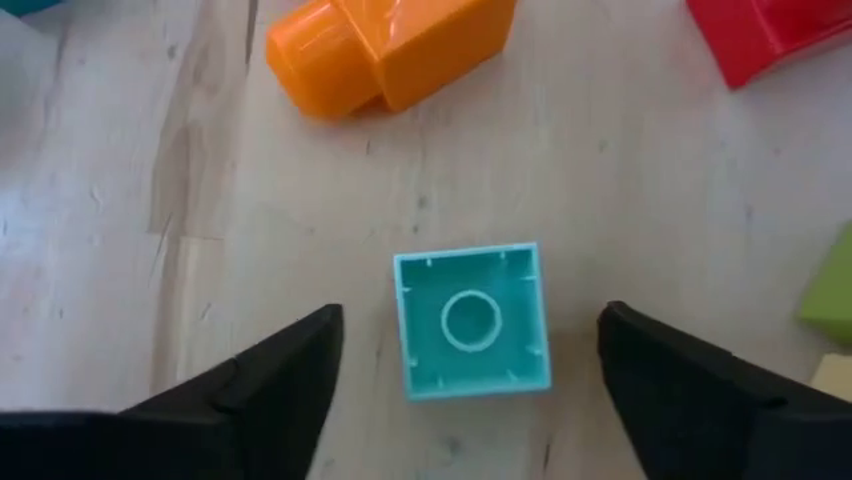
**left or right to line up w/ the red block at (762, 32)?
A. left
B. right**
B

**Does the hand have to go higher or lower in its camera image to point at the small teal block at (469, 291)?
A. up
B. down**
A

**What planar nudge makes the fingers point straight at the green block at (827, 302)?
A. right by 9.0 centimeters / up by 0.5 centimeters
B. left by 9.0 centimeters / up by 0.5 centimeters**
A

**How far from the camera would you say the small teal block at (469, 291) is?
A. 18.9 centimeters
B. 9.5 centimeters
C. 4.8 centimeters
D. 2.4 centimeters**
B

**How far to go forward till I'm level with the red block at (762, 32)? [centimetres]**
2.1 centimeters

